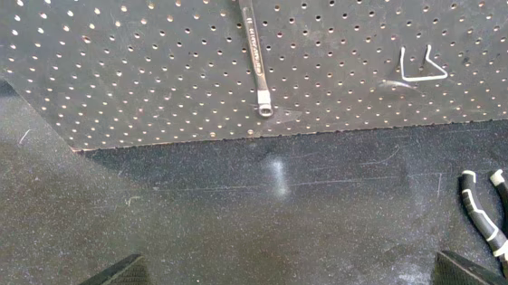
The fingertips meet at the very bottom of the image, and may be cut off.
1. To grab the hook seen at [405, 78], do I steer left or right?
right
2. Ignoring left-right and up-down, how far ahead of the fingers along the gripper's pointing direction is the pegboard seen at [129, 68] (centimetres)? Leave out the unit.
26
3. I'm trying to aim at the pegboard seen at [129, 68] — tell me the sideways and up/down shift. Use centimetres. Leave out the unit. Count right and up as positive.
[-19, 2]
